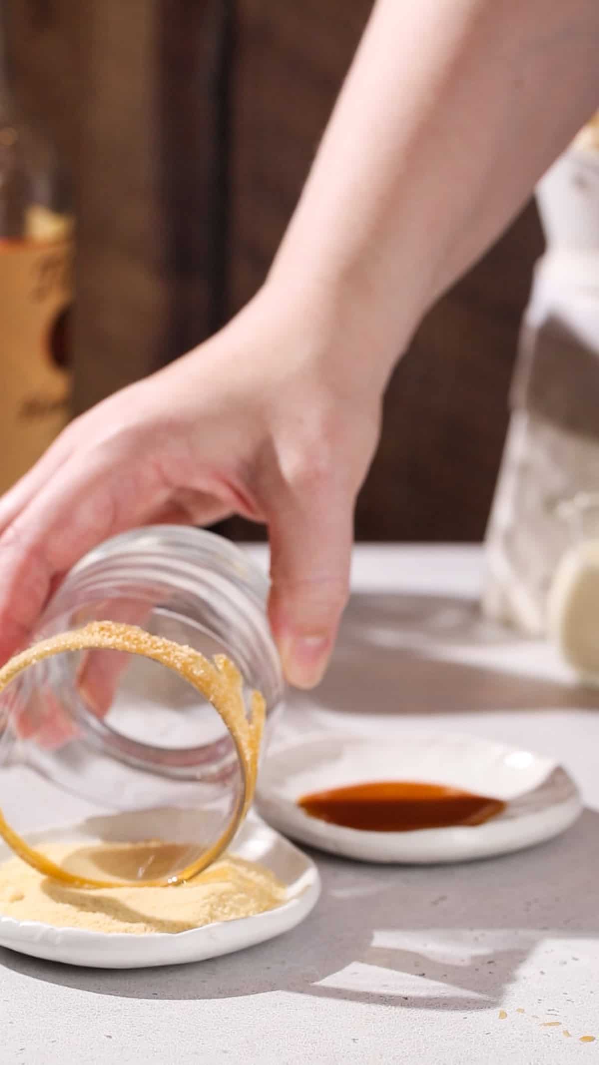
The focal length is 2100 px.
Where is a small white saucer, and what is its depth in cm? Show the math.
Location: (423, 764)
Edges: (260, 786), (579, 802)
Size in the image = √((579 − 260)² + (802 − 786)²) = 319 px
Physical size ≈ 10.8 cm
Depth = focal length × physical size ÷ size in the image = 2100 × 10.8 ÷ 319 = 71.1 cm
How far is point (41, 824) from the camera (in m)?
0.67
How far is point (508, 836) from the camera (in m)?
0.68
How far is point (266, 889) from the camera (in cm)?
63.2
